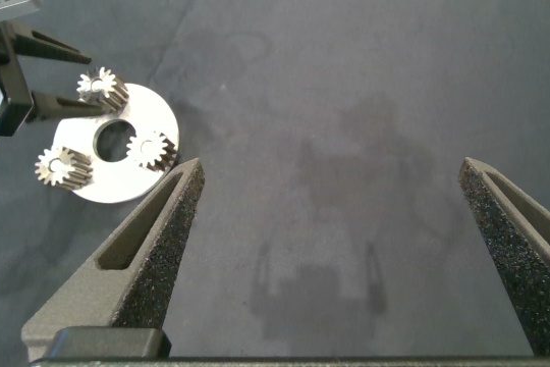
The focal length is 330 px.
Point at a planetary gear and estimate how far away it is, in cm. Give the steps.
Position in the image: (152, 149)
Edge pixels: (127, 151), (175, 151)
Apparent size = 175 − 127 = 48 px
Physical size ≈ 4.6 cm
Depth = focal length × physical size ÷ apparent size = 330 × 4.6 ÷ 48 = 31.6 cm
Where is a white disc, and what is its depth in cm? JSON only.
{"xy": [123, 179], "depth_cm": 35.2}
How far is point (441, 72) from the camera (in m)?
0.375
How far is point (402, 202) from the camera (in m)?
0.344
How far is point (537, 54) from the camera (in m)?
0.377
